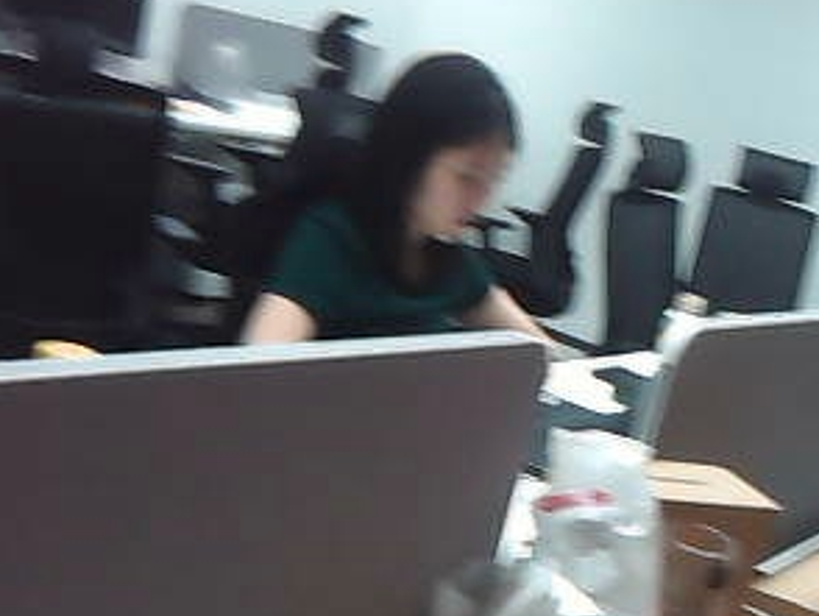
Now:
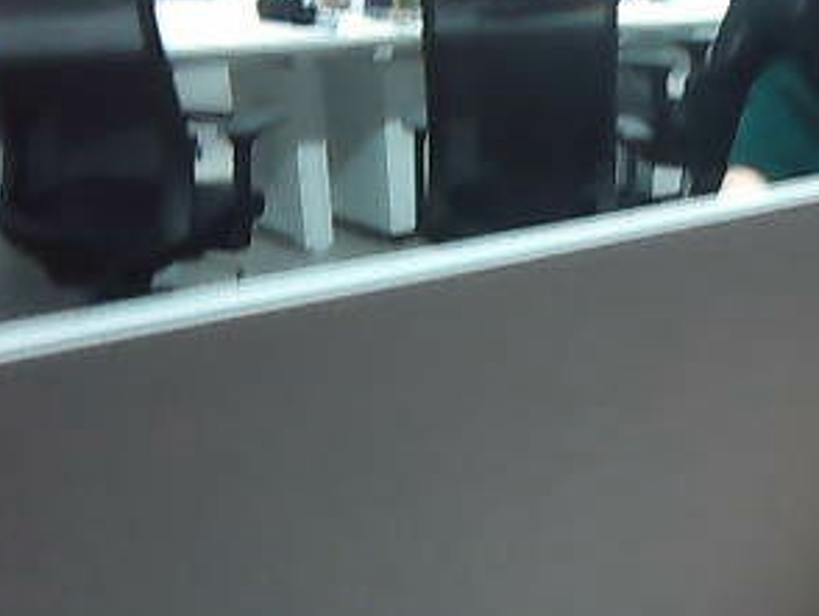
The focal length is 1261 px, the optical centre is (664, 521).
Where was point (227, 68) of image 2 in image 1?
out of view
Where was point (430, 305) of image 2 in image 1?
out of view
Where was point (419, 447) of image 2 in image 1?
out of view
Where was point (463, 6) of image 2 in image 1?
out of view
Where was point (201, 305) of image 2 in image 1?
out of view
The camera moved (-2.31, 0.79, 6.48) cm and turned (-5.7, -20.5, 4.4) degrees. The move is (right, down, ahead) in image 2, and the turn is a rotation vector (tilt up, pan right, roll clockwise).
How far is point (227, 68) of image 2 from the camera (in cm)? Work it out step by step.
Match in image 1: out of view, so can't triangulate
Depth by eye: about 361.1 cm
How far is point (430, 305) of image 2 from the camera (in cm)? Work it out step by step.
Match in image 1: out of view, so can't triangulate
Depth by eye: about 50.7 cm
